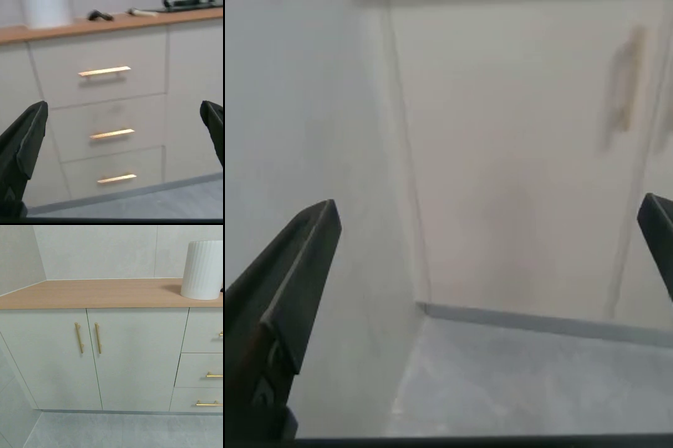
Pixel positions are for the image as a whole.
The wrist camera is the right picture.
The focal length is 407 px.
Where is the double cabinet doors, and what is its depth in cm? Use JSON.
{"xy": [564, 162], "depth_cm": 63.4}
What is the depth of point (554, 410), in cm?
79.9
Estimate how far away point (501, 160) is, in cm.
65.4
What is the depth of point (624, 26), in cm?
51.0
